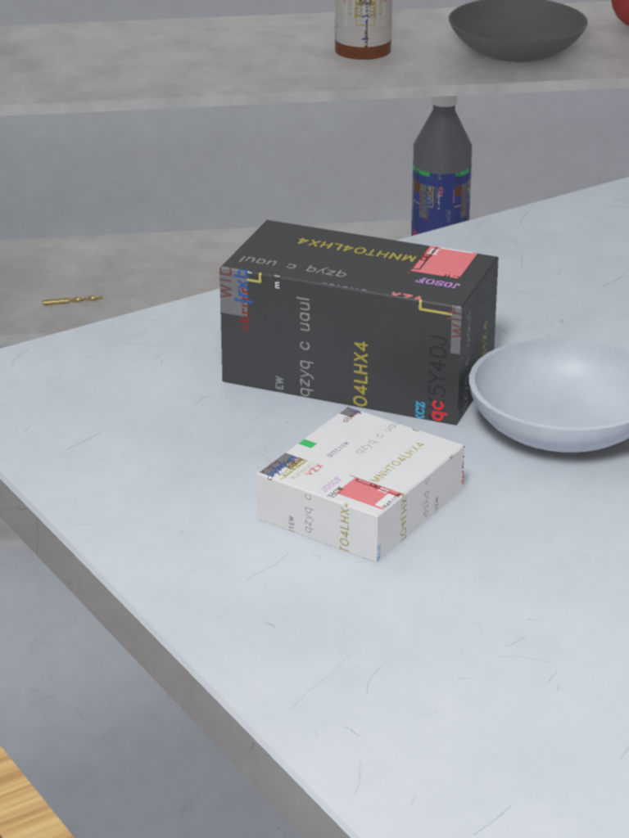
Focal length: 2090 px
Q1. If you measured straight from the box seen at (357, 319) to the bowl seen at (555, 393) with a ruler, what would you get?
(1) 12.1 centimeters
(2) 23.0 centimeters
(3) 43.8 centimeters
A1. (1)

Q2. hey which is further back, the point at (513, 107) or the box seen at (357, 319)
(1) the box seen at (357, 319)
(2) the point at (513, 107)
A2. (2)

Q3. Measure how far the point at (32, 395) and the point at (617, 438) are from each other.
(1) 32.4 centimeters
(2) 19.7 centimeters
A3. (1)

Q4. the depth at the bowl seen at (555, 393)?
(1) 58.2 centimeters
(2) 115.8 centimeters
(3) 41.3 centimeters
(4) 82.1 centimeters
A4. (2)

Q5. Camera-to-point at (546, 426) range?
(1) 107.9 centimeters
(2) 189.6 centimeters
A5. (1)

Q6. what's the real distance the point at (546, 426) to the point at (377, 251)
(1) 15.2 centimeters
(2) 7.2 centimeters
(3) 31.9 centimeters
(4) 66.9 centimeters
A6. (1)

